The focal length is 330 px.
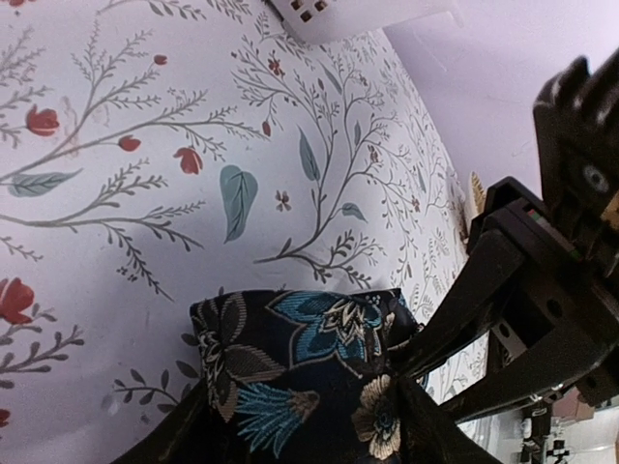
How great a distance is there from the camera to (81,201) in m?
0.08

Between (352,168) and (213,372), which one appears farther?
(352,168)

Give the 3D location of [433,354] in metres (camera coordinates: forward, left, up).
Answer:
(0.107, -0.046, -0.046)

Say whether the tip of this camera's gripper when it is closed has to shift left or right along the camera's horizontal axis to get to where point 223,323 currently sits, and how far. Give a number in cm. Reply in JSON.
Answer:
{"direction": "left", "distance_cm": 2.0}

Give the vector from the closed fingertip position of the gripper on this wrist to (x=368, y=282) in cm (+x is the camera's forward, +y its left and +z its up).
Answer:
(9.5, -3.5, 1.9)

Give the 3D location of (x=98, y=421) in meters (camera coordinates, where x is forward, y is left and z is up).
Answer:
(0.066, 0.056, -0.052)

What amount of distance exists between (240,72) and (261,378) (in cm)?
14.3

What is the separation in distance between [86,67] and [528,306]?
0.590ft

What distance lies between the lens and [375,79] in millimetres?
319

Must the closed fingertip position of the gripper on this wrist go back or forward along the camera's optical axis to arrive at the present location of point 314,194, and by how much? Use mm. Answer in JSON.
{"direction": "forward", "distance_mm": 78}

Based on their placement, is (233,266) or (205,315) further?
(233,266)

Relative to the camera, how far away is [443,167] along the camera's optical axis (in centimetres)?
44.0

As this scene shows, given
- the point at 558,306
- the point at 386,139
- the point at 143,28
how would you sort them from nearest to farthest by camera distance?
1. the point at 558,306
2. the point at 143,28
3. the point at 386,139

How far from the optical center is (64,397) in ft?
0.20

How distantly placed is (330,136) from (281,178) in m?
0.07

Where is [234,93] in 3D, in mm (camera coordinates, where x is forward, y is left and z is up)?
(145, 34, 63)

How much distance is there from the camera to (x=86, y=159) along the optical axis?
0.278ft

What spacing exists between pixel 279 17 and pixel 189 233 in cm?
17.9

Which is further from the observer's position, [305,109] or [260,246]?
[305,109]

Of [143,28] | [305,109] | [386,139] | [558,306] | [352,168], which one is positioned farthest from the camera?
[386,139]

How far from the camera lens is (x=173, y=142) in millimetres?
112

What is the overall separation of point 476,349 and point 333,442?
1.207 ft

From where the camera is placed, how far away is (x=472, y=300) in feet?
0.34

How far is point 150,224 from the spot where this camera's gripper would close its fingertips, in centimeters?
7.3

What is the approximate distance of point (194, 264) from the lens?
107 millimetres

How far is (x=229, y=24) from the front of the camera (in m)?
0.16

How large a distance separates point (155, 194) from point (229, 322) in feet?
0.18
